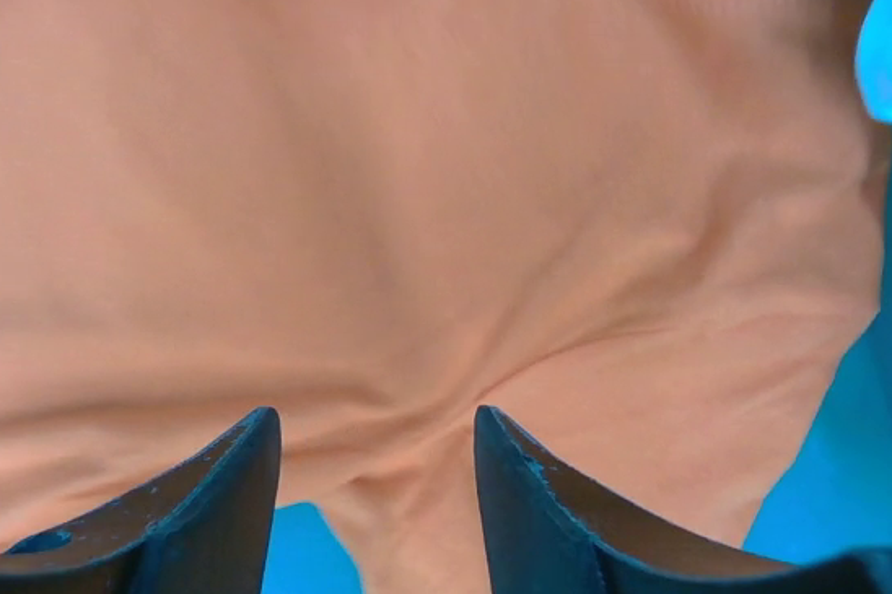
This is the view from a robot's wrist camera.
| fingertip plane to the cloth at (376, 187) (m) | 0.093 |
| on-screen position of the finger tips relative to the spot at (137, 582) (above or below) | above |
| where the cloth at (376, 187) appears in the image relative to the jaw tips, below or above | above |
